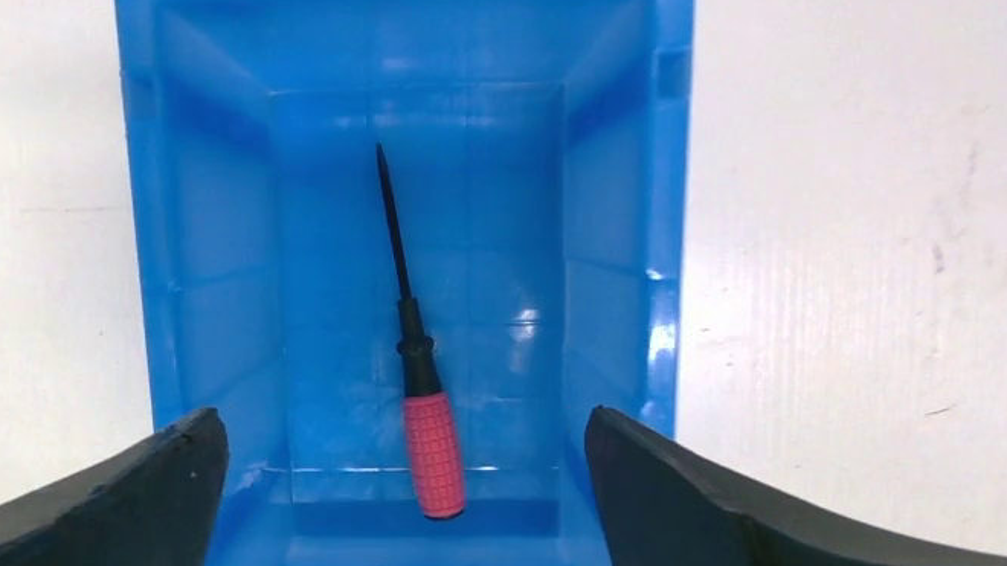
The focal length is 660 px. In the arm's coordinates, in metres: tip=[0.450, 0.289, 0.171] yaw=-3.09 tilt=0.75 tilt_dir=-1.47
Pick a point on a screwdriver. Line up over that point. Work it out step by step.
Screwdriver: pixel (418, 359)
Where the gripper would land: (425, 341)
Error right in the picture ~ -0.002 m
Error up in the picture ~ -0.007 m
Picture right, in the arm's axes = (cos(yaw), sin(yaw)) = (cos(-3.09), sin(-3.09)) = (-0.999, -0.052)
Picture up, in the arm's axes = (-sin(yaw), cos(yaw)) = (0.052, -0.999)
Move = error right * picture right + error up * picture up = -0.002 * (-0.999, -0.052) + (-0.007) * (0.052, -0.999) = (0.002, 0.007) m
Target = tip + move = (0.450, 0.289) + (0.002, 0.007) = (0.452, 0.296) m
Distance to move = sqrt(0.002**2 + 0.007**2) = 0.007 m
Lined up before moving (within 0.02 m)? 0.007 < 0.02, so yes
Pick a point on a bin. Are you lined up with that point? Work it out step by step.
Bin: pixel (208, 260)
Where the gripper would land: (425, 341)
Error right in the picture ~ -0.066 m
Error up in the picture ~ 0.035 m
Picture right, in the arm's axes = (cos(yaw), sin(yaw)) = (cos(-3.09), sin(-3.09)) = (-0.999, -0.052)
Picture up, in the arm's axes = (-sin(yaw), cos(yaw)) = (0.052, -0.999)
Move = error right * picture right + error up * picture up = -0.066 * (-0.999, -0.052) + 0.035 * (0.052, -0.999) = (0.068, -0.032) m
Target = tip + move = (0.450, 0.289) + (0.068, -0.032) = (0.518, 0.257) m
Distance to move = sqrt(0.068**2 + (-0.032)**2) = 0.075 m
Lined up (within 0.02 m)? 0.075 >= 0.02, so no
